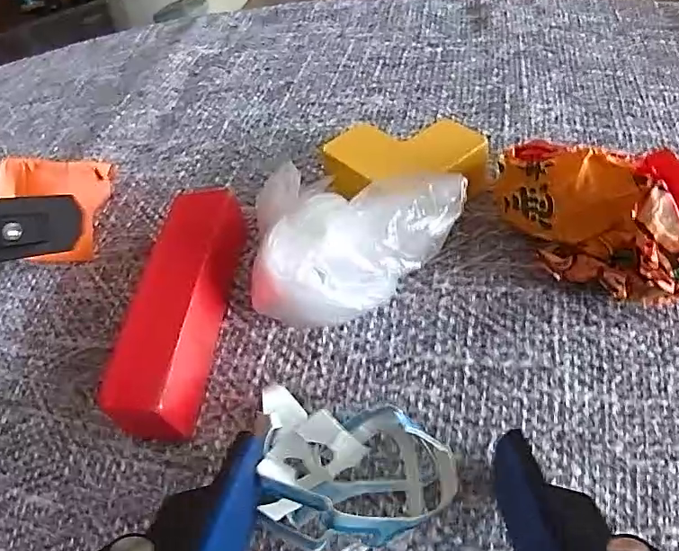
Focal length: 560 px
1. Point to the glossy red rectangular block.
(x=174, y=317)
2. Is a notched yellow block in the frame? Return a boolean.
true
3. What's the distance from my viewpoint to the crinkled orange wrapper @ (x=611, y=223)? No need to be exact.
about 0.12 m
